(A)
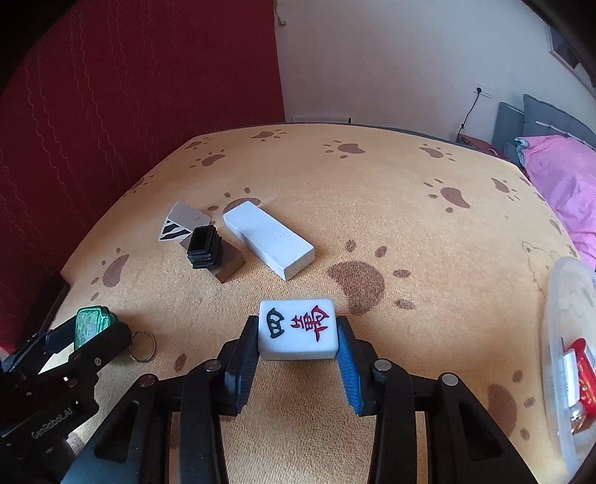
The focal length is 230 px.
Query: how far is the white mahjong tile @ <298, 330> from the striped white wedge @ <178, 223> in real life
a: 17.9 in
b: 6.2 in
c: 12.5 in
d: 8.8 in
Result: b
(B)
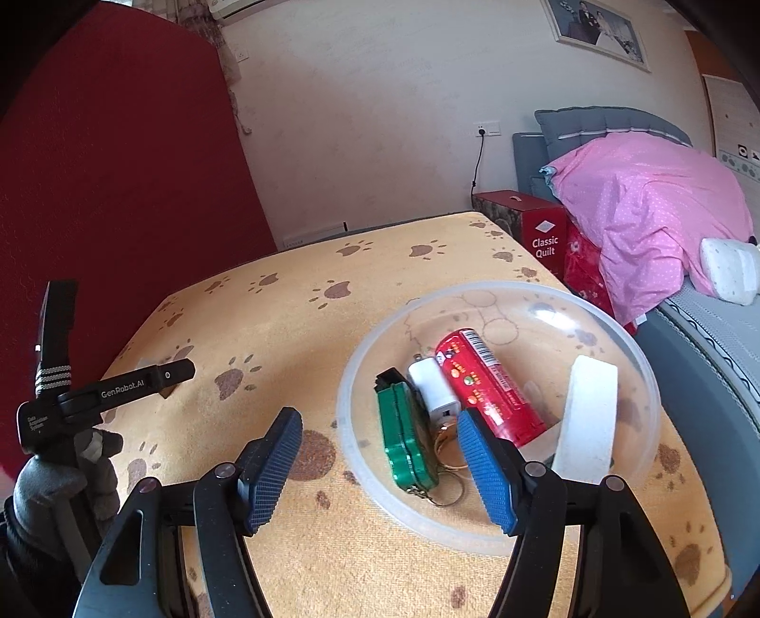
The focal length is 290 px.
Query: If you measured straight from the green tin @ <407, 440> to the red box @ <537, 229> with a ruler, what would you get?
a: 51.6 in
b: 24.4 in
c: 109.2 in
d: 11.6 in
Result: a
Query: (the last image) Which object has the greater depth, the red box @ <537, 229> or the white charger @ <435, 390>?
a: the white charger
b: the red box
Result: b
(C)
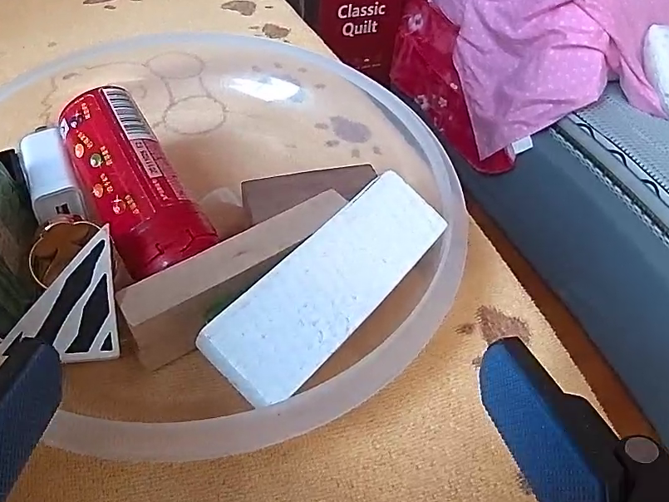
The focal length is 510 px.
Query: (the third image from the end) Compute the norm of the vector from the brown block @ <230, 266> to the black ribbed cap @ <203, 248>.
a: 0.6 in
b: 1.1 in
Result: b
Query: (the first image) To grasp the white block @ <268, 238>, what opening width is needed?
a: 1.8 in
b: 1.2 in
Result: b
